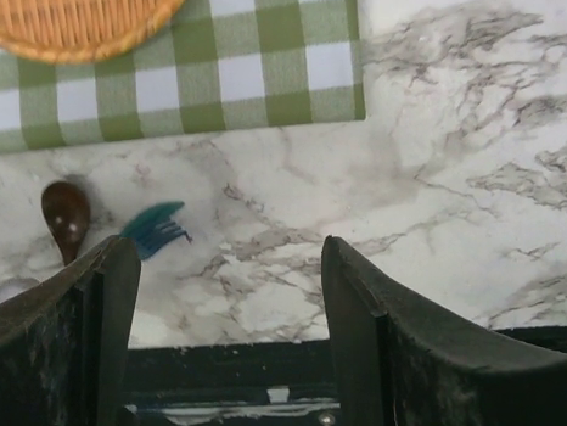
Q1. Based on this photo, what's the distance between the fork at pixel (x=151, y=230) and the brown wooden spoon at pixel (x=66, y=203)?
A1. 6 cm.

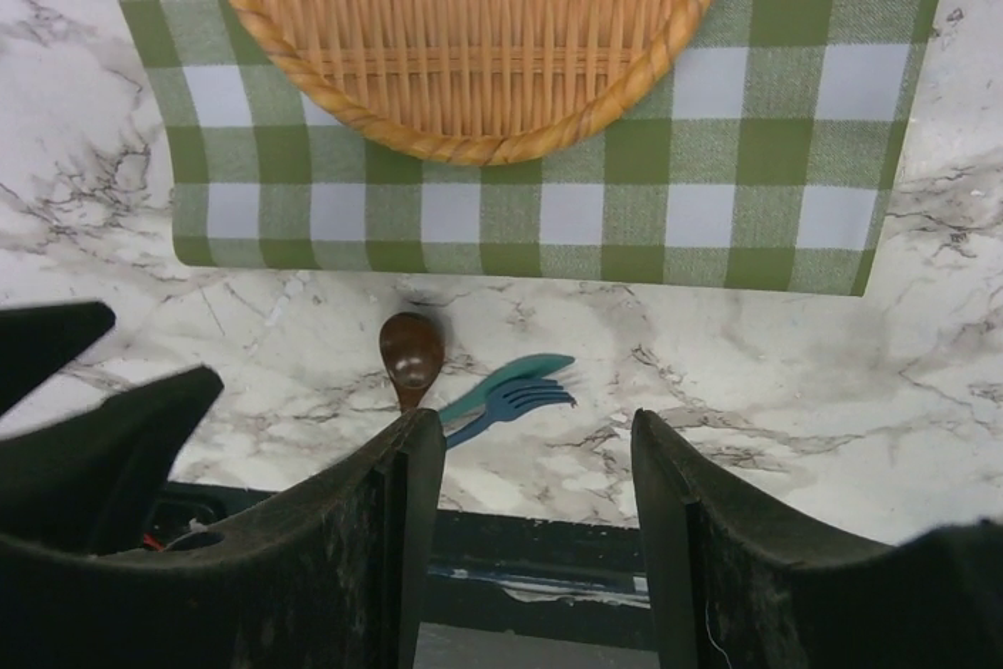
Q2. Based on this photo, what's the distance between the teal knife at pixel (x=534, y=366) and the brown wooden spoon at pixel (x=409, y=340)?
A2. 6 cm.

